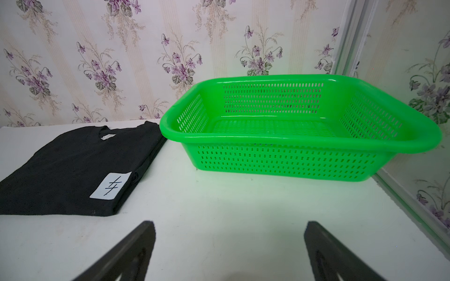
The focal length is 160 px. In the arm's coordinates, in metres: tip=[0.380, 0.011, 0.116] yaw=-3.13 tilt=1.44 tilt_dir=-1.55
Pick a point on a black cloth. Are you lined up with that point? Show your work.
Black cloth: pixel (52, 185)
Spot straight below the gripper: below the picture
Error right in the picture ≈ -0.309 m
Error up in the picture ≈ 0.130 m
Picture right, in the arm's axes = (cos(yaw), sin(yaw)) = (cos(-3.13), sin(-3.13)) = (-1.000, -0.012)
Picture up, in the arm's axes = (-sin(yaw), cos(yaw)) = (0.012, -1.000)
Move = error right × picture right + error up × picture up = -0.309 × (-1.000, -0.012) + 0.130 × (0.012, -1.000) = (0.311, -0.126) m
Target = tip + move = (0.380, 0.011) + (0.311, -0.126) = (0.691, -0.115) m
Distance to move = √(0.311² + (-0.126)²) = 0.336 m
Lined up (within 0.02 m)? 0.336 ≥ 0.02, so no
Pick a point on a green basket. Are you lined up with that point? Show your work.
Green basket: pixel (321, 126)
Spot straight below the gripper: below the picture
Error right in the picture ≈ 0.218 m
Error up in the picture ≈ 0.284 m
Picture right, in the arm's axes = (cos(yaw), sin(yaw)) = (cos(-3.13), sin(-3.13)) = (-1.000, -0.012)
Picture up, in the arm's axes = (-sin(yaw), cos(yaw)) = (0.012, -1.000)
Move = error right × picture right + error up × picture up = 0.218 × (-1.000, -0.012) + 0.284 × (0.012, -1.000) = (-0.215, -0.287) m
Target = tip + move = (0.380, 0.011) + (-0.215, -0.287) = (0.165, -0.276) m
Distance to move = √((-0.215)² + (-0.287)²) = 0.359 m
Lined up (within 0.02 m)? 0.359 ≥ 0.02, so no
